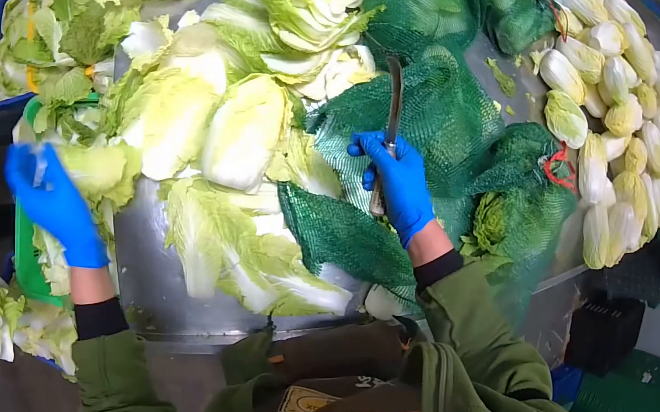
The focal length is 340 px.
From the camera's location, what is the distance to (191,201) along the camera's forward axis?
0.524 m

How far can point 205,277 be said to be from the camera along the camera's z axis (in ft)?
1.738

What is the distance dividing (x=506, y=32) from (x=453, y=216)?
451 mm

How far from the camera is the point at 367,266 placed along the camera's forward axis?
0.575 meters

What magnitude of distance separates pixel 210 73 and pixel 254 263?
0.350 metres

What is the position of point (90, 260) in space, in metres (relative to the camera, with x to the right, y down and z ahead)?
(-0.245, 0.066, 0.288)

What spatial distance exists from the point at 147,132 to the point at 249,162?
0.192m

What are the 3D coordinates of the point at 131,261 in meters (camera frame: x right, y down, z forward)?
(-0.353, 0.112, 0.536)

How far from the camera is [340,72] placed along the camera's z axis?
23.70 inches

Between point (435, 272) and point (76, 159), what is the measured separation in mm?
592

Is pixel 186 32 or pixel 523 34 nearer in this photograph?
pixel 186 32

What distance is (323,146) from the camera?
60.5 cm

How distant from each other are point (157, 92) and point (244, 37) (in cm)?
18.4

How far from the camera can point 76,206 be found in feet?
0.929

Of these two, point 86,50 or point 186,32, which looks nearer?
point 186,32

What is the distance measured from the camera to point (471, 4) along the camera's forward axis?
657 mm

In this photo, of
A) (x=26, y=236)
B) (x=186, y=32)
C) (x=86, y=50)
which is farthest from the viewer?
(x=26, y=236)

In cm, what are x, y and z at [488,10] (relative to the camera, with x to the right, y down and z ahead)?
(40.7, -43.7, 64.7)

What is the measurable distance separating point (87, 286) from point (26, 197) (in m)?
0.127

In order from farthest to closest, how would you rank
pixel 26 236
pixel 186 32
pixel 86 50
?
1. pixel 26 236
2. pixel 86 50
3. pixel 186 32

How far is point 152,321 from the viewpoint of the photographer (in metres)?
0.549

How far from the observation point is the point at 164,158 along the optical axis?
51.3 centimetres
